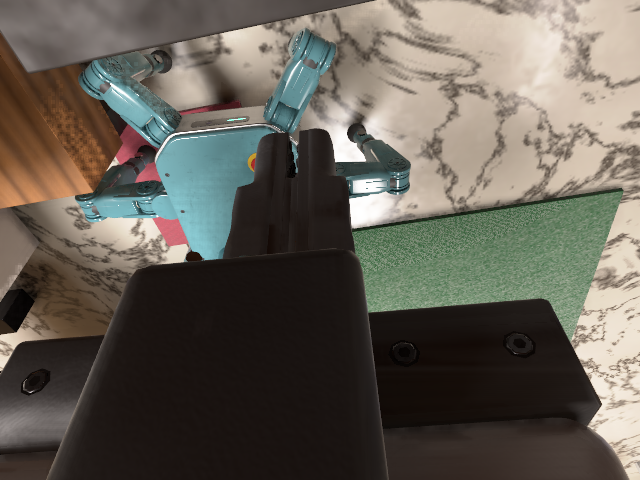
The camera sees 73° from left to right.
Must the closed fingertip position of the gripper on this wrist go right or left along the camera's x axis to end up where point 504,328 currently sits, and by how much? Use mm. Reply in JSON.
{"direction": "right", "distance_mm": 37}

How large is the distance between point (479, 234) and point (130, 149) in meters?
0.99

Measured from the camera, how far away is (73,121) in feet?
2.61

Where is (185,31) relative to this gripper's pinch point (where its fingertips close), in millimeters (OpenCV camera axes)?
(-54, -68, 43)

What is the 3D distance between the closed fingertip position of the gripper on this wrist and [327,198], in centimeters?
4.4

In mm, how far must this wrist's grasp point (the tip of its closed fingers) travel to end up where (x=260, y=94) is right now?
918

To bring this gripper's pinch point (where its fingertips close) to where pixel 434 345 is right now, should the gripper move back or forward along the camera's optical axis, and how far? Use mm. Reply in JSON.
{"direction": "back", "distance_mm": 87}

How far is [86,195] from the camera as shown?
920mm

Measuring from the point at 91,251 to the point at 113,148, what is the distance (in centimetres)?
55.8

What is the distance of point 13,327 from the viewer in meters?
1.40

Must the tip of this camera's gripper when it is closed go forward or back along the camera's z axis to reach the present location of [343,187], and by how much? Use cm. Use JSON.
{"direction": "back", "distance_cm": 3.7}

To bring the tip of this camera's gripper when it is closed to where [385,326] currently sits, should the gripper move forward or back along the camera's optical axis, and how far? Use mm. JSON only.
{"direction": "back", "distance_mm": 83}

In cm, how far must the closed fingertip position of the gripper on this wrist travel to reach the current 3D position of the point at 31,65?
15.1

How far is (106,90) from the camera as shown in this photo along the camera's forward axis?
2.457ft

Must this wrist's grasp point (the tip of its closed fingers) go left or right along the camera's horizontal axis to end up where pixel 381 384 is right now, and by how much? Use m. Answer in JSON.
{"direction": "right", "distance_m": 0.017}

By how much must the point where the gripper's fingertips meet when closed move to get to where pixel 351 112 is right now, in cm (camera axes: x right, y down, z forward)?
(8.3, -27.8, 88.8)

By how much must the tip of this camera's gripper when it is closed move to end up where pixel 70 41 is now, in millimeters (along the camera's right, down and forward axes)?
(-108, -65, 45)

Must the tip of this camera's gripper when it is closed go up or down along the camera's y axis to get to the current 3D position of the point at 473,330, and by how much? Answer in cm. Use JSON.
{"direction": "down", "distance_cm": 4.1}

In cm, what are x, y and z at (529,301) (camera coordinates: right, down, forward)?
(3.5, 1.0, 7.4)

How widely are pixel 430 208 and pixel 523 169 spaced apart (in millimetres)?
261
